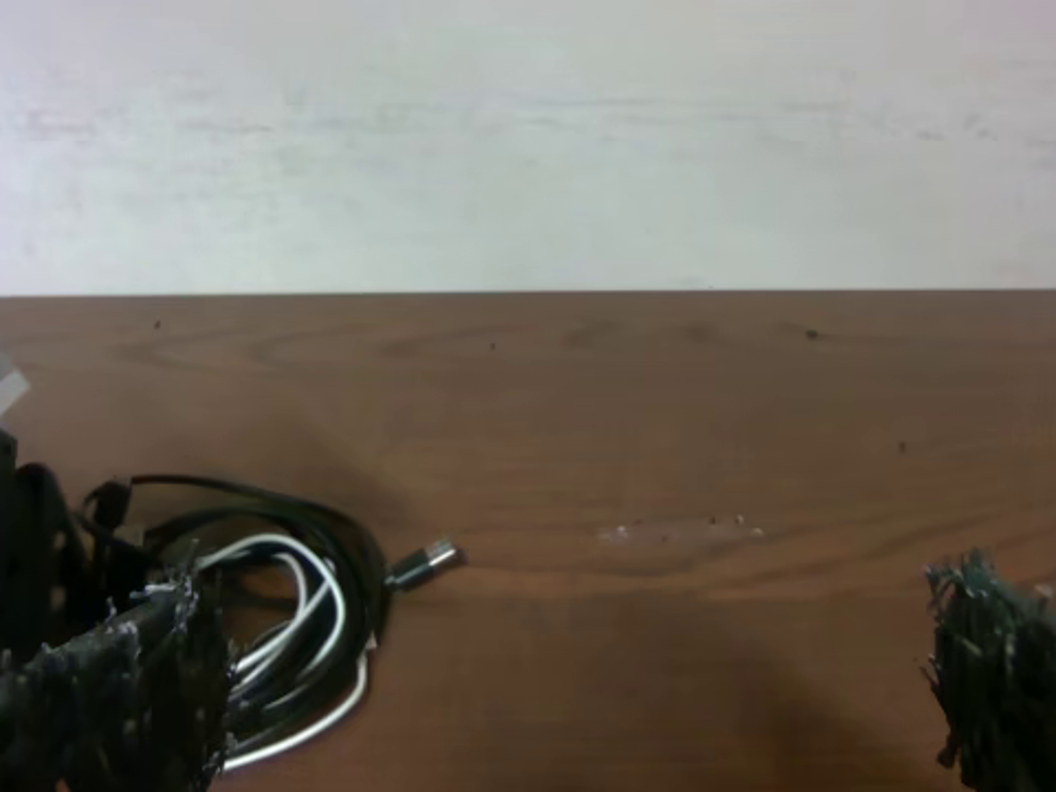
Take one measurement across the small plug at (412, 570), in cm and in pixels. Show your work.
Actual size ≈ 3.3 cm
Endpoints: (389, 584), (454, 548)
Apparent size = sqrt((454 - 389)^2 + (584 - 548)^2) = 74 px
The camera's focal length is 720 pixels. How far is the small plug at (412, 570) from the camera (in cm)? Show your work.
Distance = focal length * actual size / apparent size = 720 * 3.3 / 74 = 32.1 cm
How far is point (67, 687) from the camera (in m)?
0.071
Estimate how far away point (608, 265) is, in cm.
59.7
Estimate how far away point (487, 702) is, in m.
0.277
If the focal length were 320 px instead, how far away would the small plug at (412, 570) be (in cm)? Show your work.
Distance = focal length * actual size / apparent size = 320 * 3.3 / 74 = 14.3 cm
